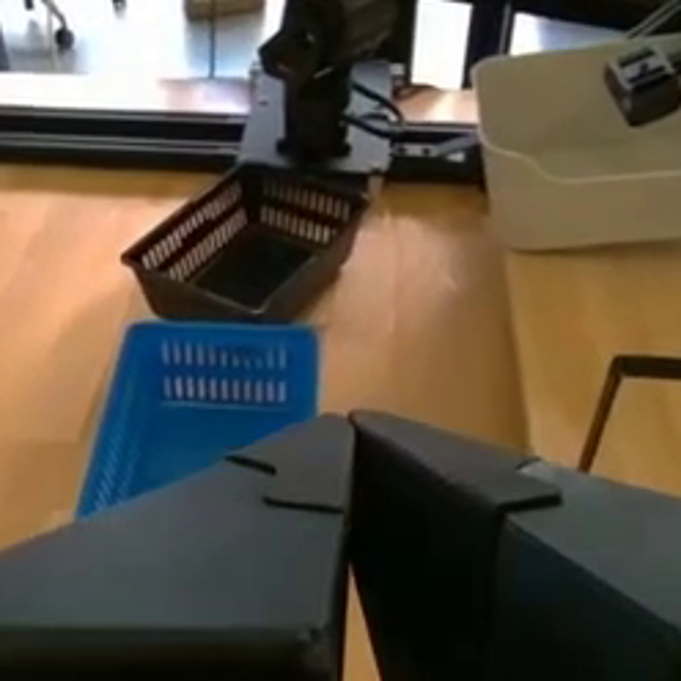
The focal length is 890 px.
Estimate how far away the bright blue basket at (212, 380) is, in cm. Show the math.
Real size ~ 13.7 cm
Edge pixels: (103, 423), (315, 338)
Apparent size = sqrt((315 - 103)**2 + (423 - 338)**2) = 228 px
Depth = focal length * real size / apparent size = 890 * 13.7 / 228 = 53.5 cm
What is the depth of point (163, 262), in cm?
66.6
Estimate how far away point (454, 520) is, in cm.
7.0
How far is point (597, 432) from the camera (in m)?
0.491
